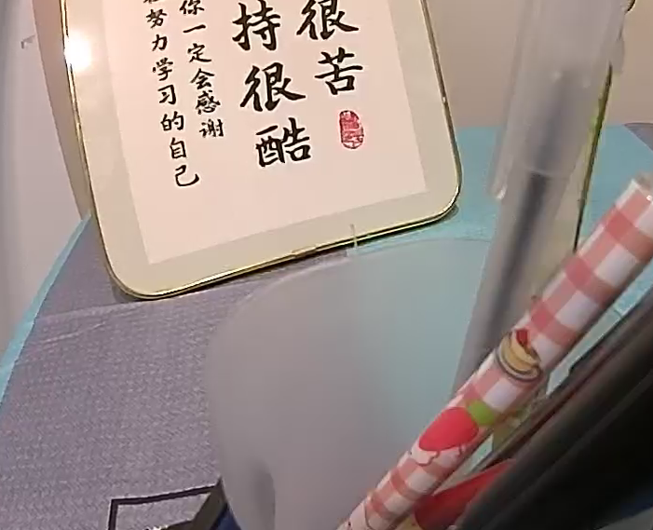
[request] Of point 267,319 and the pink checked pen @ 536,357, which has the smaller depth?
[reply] the pink checked pen @ 536,357
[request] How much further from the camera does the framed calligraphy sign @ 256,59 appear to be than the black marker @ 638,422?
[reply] 235 mm
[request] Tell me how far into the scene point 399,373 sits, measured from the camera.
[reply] 118 mm
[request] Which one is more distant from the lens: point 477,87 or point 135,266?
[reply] point 477,87
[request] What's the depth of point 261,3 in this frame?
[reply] 278 mm
